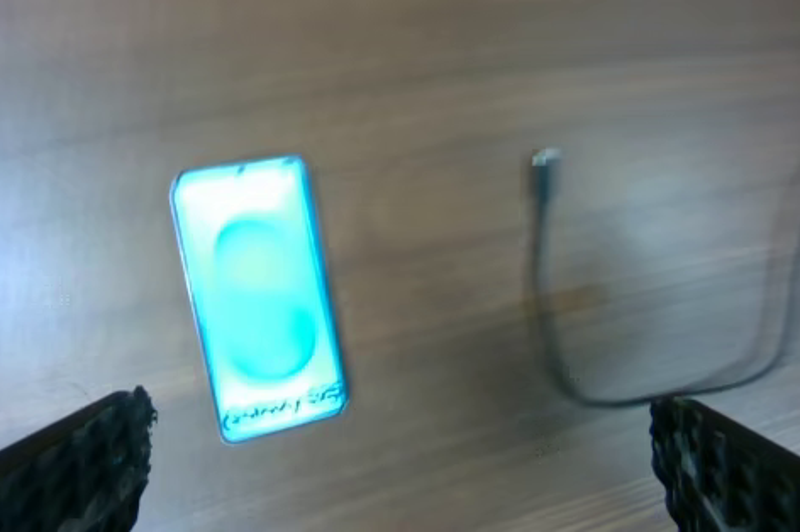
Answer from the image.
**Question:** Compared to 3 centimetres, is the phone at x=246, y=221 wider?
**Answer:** Yes.

